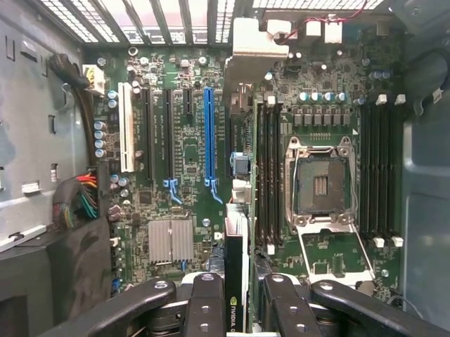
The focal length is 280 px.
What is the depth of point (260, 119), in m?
0.281
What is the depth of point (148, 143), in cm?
27.2
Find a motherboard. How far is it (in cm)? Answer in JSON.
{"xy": [176, 147], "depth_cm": 28.2}
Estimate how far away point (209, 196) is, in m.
0.287
